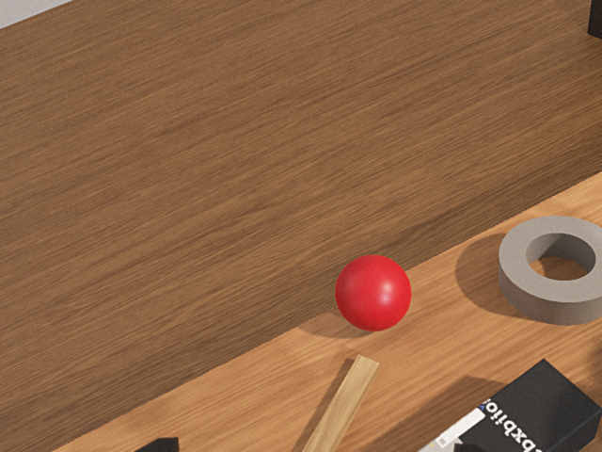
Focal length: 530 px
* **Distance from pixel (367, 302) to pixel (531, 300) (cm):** 8.0 cm
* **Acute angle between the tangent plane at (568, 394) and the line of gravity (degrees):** 90°
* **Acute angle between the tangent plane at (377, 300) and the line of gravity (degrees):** 39°
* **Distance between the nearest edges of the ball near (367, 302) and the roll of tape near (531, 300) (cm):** 4.7 cm
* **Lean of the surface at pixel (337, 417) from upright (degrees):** 90°
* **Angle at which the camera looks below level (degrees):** 42°
